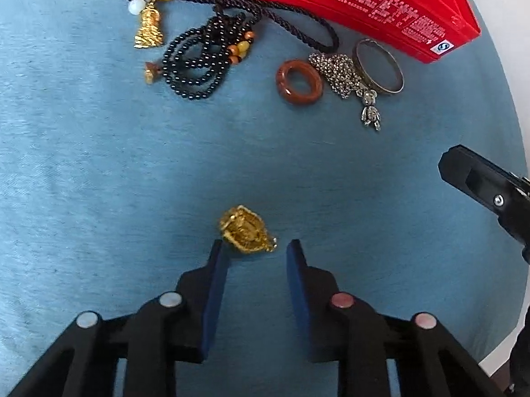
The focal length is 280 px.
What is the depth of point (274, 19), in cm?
15.3
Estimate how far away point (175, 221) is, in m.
0.12
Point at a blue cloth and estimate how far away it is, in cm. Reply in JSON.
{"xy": [30, 156], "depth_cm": 9.8}
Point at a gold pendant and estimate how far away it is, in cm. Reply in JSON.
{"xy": [245, 234], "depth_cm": 12.0}
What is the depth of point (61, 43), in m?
0.11
